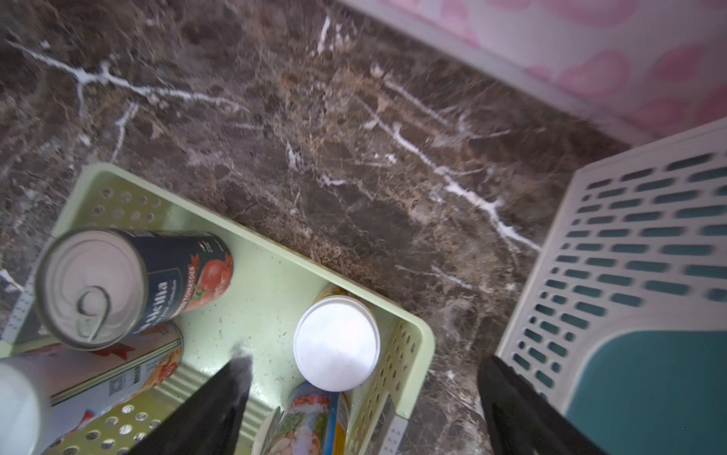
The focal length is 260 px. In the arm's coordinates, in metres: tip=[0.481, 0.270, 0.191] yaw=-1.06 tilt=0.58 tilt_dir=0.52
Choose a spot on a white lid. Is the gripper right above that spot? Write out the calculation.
White lid: pixel (337, 343)
Going straight down, the gripper lands at: (362, 314)
Gap right in the image ≈ -0.019 m
Gap up in the image ≈ -0.021 m
Image right, in the arm's axes = (cos(yaw), sin(yaw)) = (cos(-1.06), sin(-1.06)) = (0.489, -0.872)
Image up, in the arm's axes = (-sin(yaw), cos(yaw)) = (0.872, 0.489)
Move = gap right × image right + gap up × image up = -0.019 × (0.489, -0.872) + (-0.021) × (0.872, 0.489) = (-0.028, 0.006) m
Target = tip + move = (0.481, 0.270) + (-0.028, 0.006) = (0.453, 0.276) m
Length of the move = √((-0.028)² + 0.006²) = 0.029 m
Lined up (within 0.02 m)? 0.029 ≥ 0.02, so no
